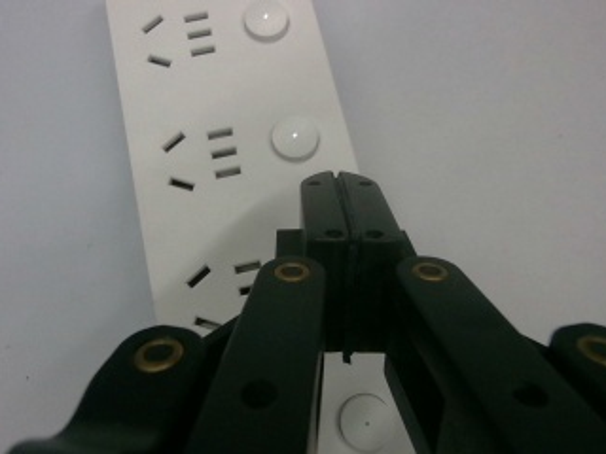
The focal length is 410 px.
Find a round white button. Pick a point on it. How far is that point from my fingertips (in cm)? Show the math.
Where the fingertips would meet: at (325, 209), depth ≈ 10.8 cm
Round white button: at (294, 135), depth ≈ 13.1 cm
Forward = object depth - fingertip depth = 13.1 - 10.8 = 2.3 cm
Right of the fingertips ≈ -0.9 cm
Down from the fingertips ≈ -2.5 cm
Total distance = sqrt(forward^2 + right^2 + down^2) = sqrt(2.3^2 + (-0.9)^2 + (-2.5)^2) = 3.5 cm
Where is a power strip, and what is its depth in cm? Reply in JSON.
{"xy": [231, 114], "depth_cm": 13.3}
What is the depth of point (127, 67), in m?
0.136
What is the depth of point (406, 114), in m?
0.166
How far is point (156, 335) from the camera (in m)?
0.064
